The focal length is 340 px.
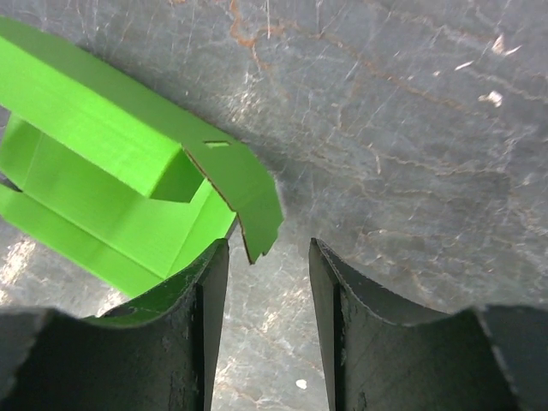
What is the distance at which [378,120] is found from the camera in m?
0.181

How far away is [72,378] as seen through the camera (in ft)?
0.129

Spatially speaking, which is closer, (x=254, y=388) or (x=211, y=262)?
(x=211, y=262)

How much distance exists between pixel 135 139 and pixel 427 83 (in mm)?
147

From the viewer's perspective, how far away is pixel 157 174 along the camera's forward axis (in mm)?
117

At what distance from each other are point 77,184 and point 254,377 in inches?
6.93

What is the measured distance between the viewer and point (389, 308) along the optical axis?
0.075 metres

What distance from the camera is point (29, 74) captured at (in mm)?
120

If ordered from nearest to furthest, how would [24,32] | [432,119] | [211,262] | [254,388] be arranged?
[211,262]
[24,32]
[432,119]
[254,388]

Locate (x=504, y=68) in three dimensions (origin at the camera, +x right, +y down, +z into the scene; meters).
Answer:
(0.116, -0.069, 0.166)

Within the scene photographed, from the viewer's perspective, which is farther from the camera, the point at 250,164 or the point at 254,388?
the point at 254,388

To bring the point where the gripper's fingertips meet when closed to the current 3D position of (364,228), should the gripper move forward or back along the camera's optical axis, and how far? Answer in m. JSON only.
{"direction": "forward", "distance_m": 0.044}

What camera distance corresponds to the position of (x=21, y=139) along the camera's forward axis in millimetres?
222

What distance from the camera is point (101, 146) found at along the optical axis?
118 mm

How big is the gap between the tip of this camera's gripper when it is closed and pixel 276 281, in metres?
0.068

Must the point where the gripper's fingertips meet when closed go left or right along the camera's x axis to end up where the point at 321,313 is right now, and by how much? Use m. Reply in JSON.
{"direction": "right", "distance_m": 0.019}

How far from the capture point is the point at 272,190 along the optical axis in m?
0.181

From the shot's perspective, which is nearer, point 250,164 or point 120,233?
point 250,164

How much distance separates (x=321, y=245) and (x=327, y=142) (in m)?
0.074

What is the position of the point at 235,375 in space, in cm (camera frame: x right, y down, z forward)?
(-2.6, 11.7, 22.9)

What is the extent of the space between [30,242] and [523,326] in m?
0.290

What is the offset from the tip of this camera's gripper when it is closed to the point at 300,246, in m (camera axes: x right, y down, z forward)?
(0.019, 0.006, 0.054)

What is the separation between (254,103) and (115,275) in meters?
0.148

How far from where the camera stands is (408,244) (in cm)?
19.1

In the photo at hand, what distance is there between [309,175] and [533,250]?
0.419ft

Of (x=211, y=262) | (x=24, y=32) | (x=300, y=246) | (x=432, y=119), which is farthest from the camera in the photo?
(x=300, y=246)

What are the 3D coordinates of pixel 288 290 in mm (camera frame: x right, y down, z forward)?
(10, 53, 210)
